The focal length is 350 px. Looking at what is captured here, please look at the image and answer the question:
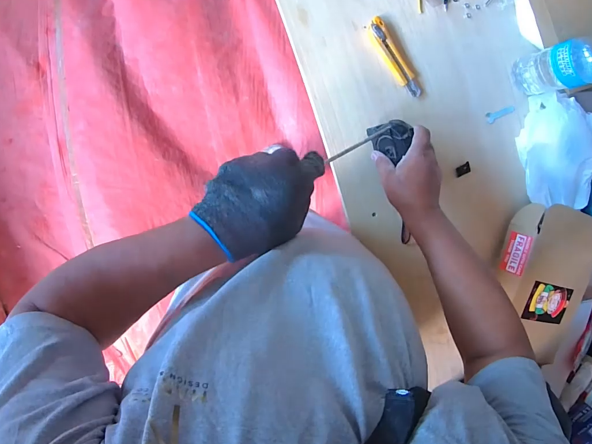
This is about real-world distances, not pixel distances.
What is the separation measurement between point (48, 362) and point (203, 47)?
3.984 ft

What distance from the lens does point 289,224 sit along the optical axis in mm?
349

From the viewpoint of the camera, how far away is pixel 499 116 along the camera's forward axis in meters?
0.571

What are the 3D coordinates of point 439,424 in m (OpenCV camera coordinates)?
(0.097, 0.139, 0.197)

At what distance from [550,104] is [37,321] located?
31.10 inches

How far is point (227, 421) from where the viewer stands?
182mm

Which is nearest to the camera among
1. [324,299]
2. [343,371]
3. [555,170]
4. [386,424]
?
[386,424]

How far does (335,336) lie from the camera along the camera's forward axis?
27.5cm

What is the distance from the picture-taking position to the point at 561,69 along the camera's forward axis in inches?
16.41

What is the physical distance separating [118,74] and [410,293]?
1.203 m

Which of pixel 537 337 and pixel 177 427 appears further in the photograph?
pixel 537 337

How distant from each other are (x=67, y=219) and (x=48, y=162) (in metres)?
0.257

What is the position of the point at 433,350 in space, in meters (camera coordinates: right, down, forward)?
(0.278, 0.262, 0.646)

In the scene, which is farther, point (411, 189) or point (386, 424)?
point (411, 189)

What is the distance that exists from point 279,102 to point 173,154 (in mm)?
441

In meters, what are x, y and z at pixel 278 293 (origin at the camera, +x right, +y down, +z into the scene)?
(-0.015, 0.063, 0.305)

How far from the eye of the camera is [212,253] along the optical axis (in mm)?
331

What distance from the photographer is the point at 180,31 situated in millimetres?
1120

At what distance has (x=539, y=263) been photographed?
53.8cm

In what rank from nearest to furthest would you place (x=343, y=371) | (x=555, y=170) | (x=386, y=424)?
(x=386, y=424)
(x=343, y=371)
(x=555, y=170)

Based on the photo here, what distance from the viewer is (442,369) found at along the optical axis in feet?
2.130

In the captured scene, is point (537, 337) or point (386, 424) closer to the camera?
point (386, 424)

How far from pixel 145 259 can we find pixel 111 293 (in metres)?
0.047
